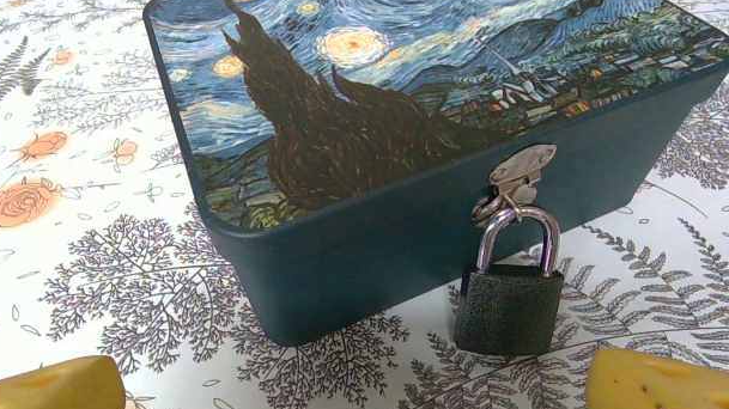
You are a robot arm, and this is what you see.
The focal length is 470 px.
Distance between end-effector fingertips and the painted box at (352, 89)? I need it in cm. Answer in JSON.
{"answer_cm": 8.3}

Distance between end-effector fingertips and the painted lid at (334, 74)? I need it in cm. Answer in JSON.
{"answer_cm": 9.0}

